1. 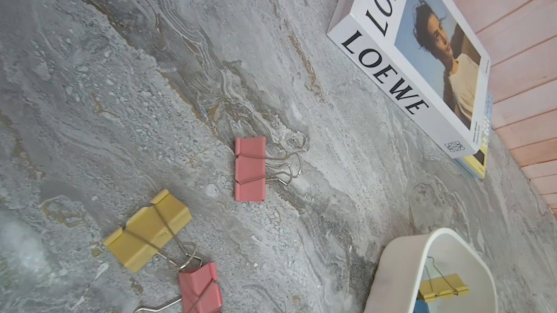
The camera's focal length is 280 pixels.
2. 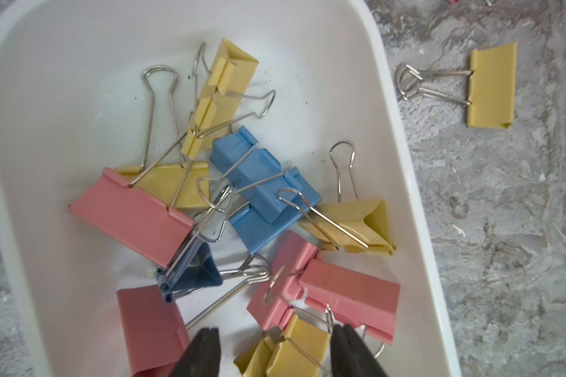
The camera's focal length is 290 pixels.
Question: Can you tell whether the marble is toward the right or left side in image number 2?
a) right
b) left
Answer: a) right

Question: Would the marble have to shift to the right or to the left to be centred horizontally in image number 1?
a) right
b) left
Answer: a) right

